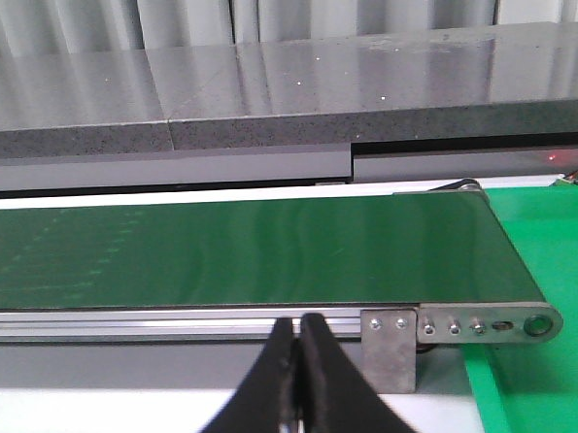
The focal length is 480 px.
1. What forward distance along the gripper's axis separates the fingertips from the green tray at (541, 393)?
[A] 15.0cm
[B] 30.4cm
A
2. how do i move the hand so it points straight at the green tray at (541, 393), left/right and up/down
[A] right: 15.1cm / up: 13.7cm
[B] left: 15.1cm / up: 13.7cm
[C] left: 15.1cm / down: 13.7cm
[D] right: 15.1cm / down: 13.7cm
D
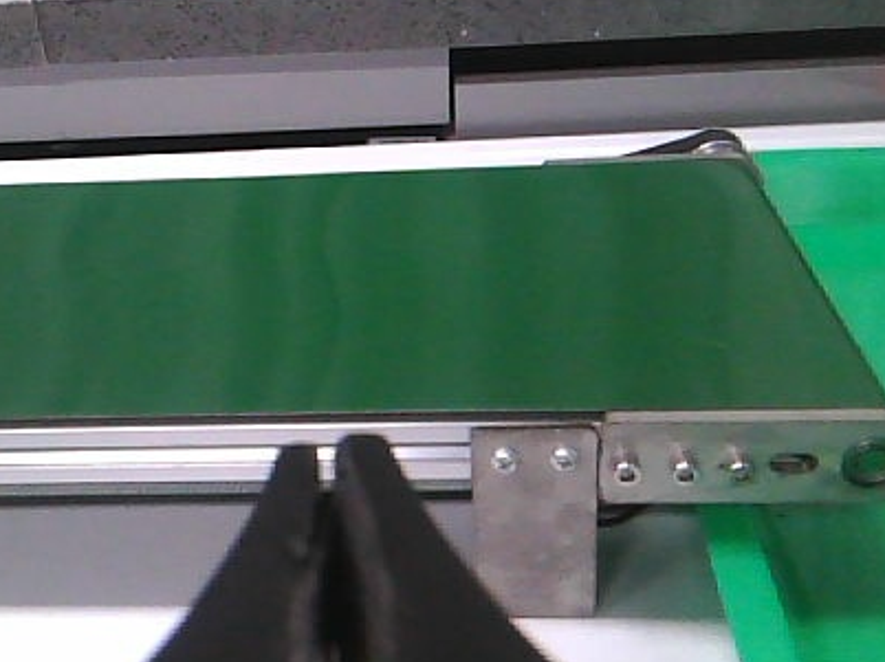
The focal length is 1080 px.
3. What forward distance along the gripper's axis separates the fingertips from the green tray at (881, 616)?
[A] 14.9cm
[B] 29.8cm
A
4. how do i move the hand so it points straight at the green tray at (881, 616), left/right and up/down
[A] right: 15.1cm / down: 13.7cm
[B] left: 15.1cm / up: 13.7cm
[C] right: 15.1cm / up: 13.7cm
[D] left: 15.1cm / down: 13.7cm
A
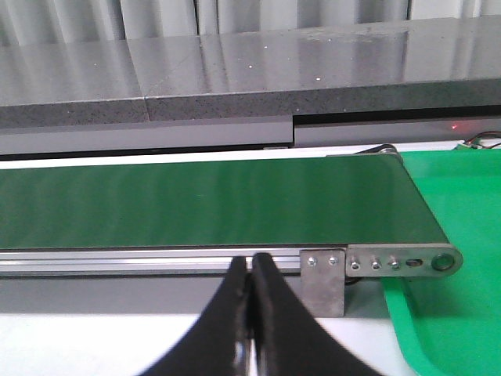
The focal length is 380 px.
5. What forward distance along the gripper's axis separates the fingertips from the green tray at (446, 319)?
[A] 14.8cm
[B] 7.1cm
A
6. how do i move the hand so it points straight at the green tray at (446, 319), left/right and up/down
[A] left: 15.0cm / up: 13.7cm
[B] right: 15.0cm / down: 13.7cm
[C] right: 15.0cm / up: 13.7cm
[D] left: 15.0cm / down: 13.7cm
B
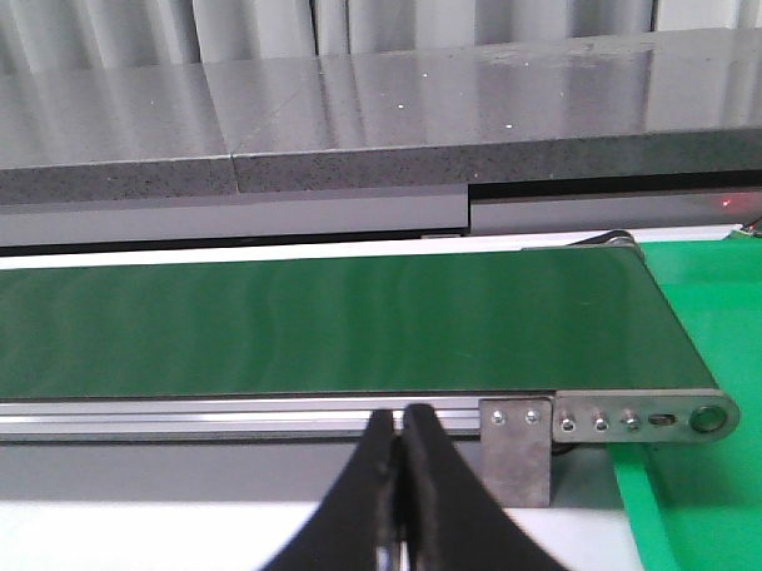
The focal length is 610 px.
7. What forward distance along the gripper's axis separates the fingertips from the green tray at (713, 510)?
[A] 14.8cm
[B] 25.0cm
A
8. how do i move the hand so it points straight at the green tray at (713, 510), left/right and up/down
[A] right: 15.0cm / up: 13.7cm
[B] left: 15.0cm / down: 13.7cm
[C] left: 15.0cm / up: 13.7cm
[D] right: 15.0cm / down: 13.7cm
D
